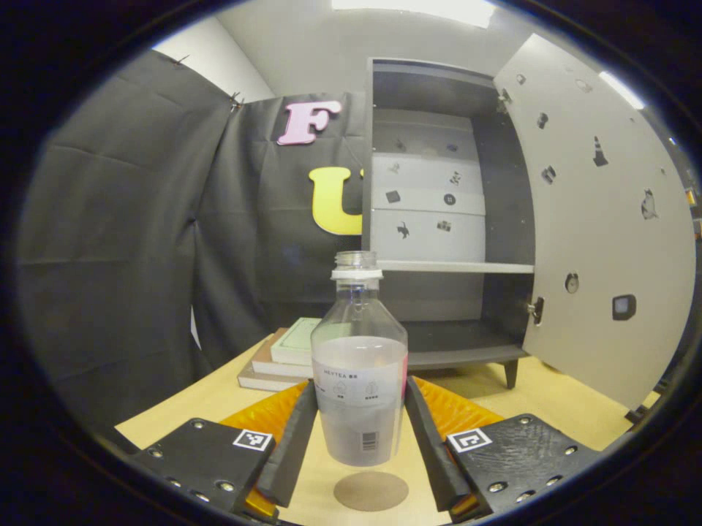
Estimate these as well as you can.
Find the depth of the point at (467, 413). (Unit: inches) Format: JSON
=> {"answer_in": 3.1}
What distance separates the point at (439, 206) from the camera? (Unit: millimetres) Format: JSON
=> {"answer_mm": 698}
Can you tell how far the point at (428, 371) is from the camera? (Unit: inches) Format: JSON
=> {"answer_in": 23.4}
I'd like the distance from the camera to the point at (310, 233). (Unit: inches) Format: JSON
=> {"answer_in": 36.8}
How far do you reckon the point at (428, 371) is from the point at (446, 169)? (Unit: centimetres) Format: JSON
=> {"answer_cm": 74.0}
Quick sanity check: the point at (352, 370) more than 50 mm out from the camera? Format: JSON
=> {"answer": true}
